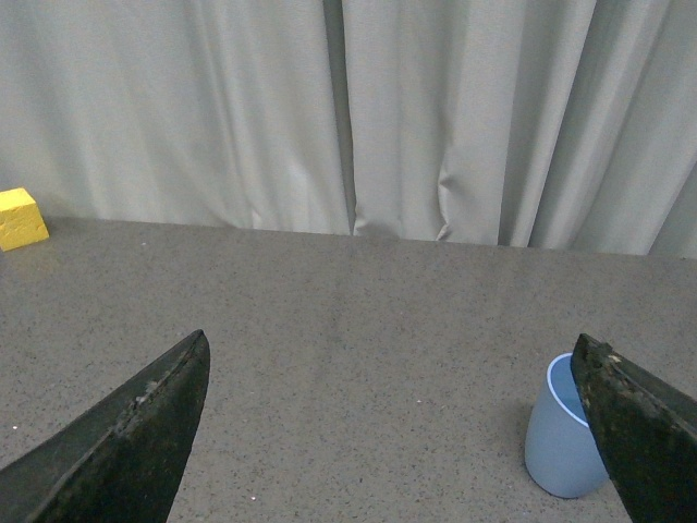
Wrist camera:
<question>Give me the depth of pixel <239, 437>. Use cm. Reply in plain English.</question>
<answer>I'd estimate 39.1 cm.</answer>
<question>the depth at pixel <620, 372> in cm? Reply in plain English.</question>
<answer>Looks like 8.2 cm.</answer>
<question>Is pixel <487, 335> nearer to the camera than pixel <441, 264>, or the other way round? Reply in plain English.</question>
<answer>Should be pixel <487, 335>.</answer>
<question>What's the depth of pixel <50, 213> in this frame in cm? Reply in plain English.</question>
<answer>Somewhere near 68.0 cm.</answer>
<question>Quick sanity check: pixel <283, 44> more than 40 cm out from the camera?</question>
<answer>Yes</answer>
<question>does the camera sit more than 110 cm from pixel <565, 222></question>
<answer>No</answer>
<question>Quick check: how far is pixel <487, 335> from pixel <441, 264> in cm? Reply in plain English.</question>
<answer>roughly 15.6 cm</answer>
